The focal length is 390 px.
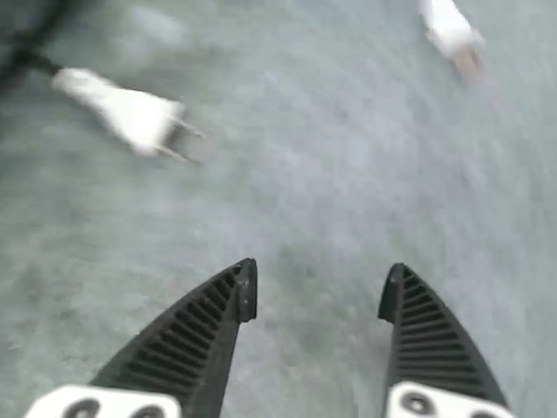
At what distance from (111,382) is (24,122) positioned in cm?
11.7

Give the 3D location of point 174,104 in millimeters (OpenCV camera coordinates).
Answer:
(-47, -44, 162)

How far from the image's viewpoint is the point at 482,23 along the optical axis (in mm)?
200

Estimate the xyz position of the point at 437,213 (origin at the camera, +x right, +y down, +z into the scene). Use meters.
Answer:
(0.074, 0.002, 0.195)

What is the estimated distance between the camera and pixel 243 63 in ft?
0.56

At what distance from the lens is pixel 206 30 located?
0.17m

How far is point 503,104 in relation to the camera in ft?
0.67

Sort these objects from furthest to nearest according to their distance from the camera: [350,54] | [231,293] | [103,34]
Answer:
[350,54]
[103,34]
[231,293]

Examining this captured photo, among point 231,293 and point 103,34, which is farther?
point 103,34

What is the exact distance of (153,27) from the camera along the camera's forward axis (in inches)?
6.32

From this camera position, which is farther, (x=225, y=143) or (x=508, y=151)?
(x=508, y=151)

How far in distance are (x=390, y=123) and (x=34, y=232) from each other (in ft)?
0.52

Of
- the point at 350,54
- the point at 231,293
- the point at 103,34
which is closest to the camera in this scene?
the point at 231,293

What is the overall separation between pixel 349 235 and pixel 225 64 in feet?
0.31

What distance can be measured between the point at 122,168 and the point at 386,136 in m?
0.12

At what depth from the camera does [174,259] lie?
16.3 centimetres

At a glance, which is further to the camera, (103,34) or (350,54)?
(350,54)

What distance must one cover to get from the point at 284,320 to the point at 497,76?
16.4 cm

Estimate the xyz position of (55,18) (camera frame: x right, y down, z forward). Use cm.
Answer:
(-9.0, -7.4, 15.1)

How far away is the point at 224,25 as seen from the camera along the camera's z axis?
0.551 feet

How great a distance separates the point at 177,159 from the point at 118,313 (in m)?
0.07

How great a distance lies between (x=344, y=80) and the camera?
0.18m

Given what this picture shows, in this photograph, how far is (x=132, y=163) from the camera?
15.8 centimetres
